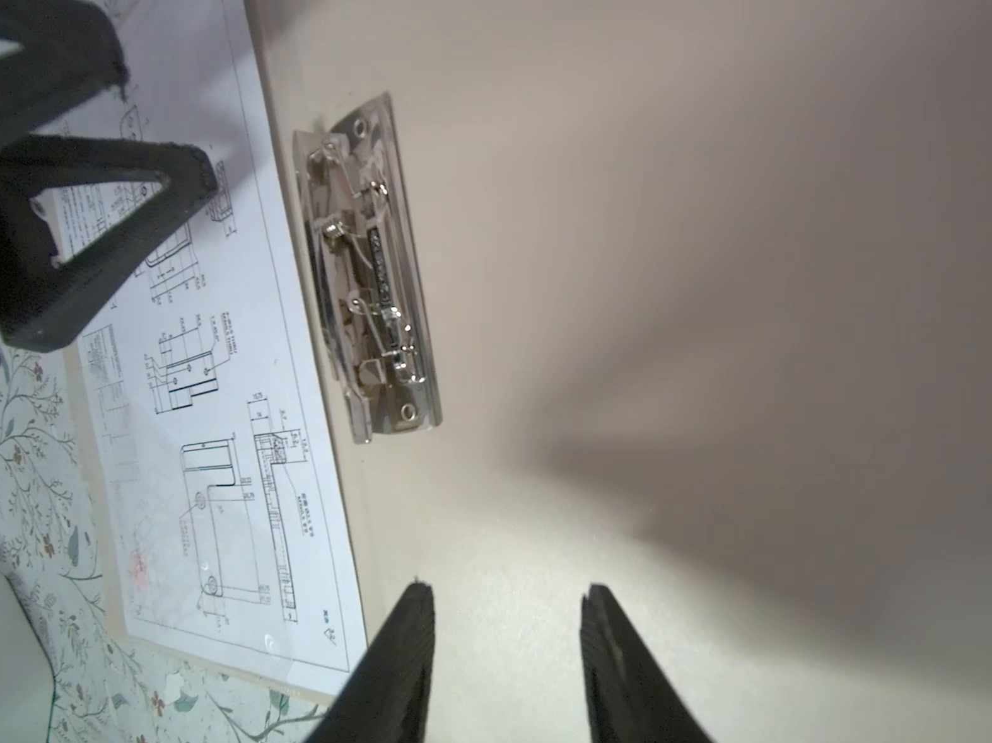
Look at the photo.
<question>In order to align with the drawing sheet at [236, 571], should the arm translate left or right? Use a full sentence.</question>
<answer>In the photo, the drawing sheet at [236, 571] is found to the left of the gripper.</answer>
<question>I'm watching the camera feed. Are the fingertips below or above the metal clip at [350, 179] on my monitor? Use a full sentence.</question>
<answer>The fingertips appear below the metal clip at [350, 179] in the image.</answer>
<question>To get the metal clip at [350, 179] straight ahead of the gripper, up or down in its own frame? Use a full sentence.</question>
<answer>In the tool frame, pointing straight at the metal clip at [350, 179] requires the gripper to move up.</answer>
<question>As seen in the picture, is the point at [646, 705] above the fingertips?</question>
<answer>No.</answer>
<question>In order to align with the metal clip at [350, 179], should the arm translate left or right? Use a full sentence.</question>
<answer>In the photo, the metal clip at [350, 179] is found to the left of the gripper.</answer>
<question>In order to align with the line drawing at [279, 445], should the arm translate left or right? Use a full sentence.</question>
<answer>In the photo, the line drawing at [279, 445] is found to the left of the gripper.</answer>
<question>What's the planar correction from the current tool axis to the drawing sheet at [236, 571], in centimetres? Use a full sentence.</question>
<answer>The in-plane displacement from the gripper axis to the drawing sheet at [236, 571] amounts to 12.7 centimetres to the left and 8.5 centimetres down.</answer>
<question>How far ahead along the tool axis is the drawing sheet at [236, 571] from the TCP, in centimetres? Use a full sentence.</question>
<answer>Along the tool axis, the drawing sheet at [236, 571] sits beyond the tool tip by 7.9 centimetres.</answer>
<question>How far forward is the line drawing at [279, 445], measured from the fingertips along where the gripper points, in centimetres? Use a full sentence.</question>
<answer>The forward distance from the fingertips along the approach axis to the line drawing at [279, 445] is 8.4 centimetres.</answer>
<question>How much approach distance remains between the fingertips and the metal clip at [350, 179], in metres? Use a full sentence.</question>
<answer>In the gripper's forward direction, the gap from the tips to the metal clip at [350, 179] measures 0.096 metres.</answer>
